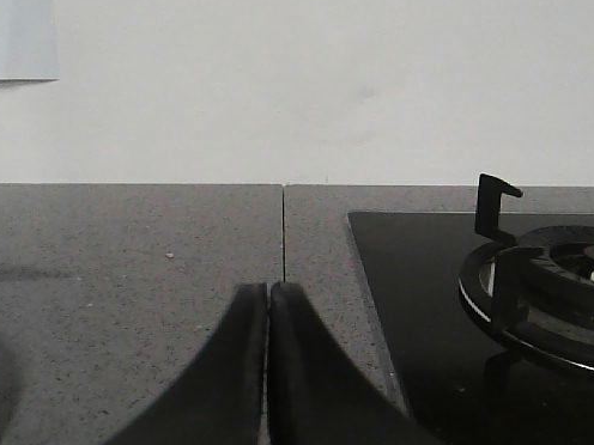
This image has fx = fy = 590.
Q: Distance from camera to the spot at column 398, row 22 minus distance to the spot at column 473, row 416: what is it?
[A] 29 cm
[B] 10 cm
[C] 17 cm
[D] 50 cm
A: [A] 29 cm
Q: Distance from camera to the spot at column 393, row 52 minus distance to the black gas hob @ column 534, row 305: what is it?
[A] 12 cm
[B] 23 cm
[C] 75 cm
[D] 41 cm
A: [B] 23 cm
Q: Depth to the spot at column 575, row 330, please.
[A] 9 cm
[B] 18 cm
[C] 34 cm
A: [C] 34 cm
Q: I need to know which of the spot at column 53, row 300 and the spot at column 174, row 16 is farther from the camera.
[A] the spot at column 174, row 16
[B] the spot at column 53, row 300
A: [A] the spot at column 174, row 16
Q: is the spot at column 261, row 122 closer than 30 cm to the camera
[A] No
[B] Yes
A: [A] No
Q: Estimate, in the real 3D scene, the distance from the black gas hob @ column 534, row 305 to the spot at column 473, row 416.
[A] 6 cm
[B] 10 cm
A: [B] 10 cm
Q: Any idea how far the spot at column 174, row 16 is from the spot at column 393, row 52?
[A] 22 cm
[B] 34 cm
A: [A] 22 cm
